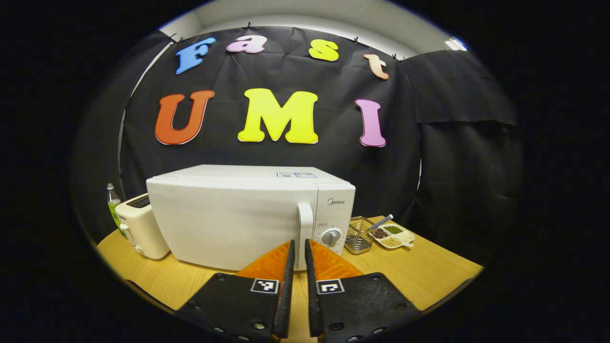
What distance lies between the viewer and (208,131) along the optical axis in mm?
531

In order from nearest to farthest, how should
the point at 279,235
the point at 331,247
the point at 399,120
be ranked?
the point at 279,235, the point at 331,247, the point at 399,120

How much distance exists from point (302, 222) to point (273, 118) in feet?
1.757

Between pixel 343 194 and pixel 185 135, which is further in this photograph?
pixel 185 135

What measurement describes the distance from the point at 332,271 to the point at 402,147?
37.15 inches

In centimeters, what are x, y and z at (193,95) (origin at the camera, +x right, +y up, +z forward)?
(-51.2, 41.4, 47.5)

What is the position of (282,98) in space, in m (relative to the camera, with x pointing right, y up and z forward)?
(-0.095, 0.385, 0.607)

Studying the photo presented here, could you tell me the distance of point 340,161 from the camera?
0.684m

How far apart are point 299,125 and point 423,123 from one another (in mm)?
837

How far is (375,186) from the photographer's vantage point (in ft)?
2.477

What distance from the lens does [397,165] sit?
776 millimetres

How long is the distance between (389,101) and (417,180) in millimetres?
608

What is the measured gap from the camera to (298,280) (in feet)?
0.871

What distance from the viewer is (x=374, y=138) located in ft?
2.282

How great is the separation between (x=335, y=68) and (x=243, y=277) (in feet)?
3.142

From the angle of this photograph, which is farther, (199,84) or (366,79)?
(366,79)

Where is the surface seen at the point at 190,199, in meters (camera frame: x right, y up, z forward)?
(-0.188, -0.049, 0.200)

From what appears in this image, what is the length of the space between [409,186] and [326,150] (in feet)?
2.088

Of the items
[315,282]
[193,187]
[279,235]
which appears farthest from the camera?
[279,235]

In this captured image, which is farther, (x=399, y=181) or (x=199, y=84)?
(x=399, y=181)

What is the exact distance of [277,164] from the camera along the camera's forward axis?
625mm

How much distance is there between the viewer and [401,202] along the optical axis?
0.819 m

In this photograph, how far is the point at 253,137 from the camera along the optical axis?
1.933 feet
